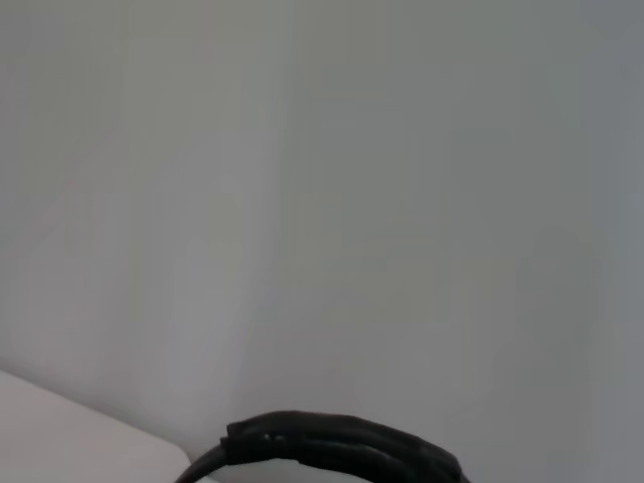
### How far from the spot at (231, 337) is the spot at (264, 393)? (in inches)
2.2 inches

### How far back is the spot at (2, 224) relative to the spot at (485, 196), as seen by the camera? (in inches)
9.5 inches

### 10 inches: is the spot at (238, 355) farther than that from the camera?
yes

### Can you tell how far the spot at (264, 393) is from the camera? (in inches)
20.2 inches

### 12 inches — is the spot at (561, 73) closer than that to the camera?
no

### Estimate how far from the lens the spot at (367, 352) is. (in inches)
18.2 inches

